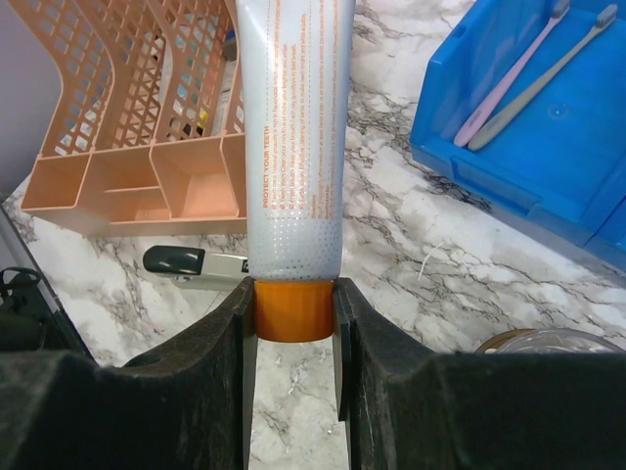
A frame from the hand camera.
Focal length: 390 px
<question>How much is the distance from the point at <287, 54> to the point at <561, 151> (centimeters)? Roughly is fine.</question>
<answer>Around 31 cm.</answer>
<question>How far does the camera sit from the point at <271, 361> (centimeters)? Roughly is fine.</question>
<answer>Around 7 cm.</answer>
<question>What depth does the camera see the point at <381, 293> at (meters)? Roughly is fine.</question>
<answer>Around 0.34 m.</answer>
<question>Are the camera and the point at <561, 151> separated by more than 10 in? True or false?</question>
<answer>True.</answer>
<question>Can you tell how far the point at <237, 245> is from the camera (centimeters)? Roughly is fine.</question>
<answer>Around 41 cm.</answer>
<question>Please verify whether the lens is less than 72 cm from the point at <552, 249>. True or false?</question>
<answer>True.</answer>
